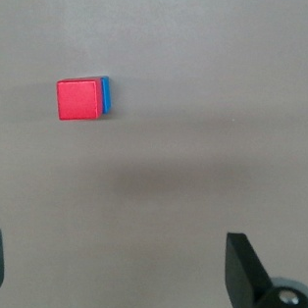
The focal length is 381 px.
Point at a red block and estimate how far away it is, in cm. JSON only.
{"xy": [79, 99], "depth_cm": 47.2}
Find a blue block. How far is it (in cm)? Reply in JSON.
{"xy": [105, 94], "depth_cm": 52.6}
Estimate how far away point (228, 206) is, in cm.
58.6
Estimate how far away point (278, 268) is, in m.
0.60
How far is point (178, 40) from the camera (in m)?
0.56
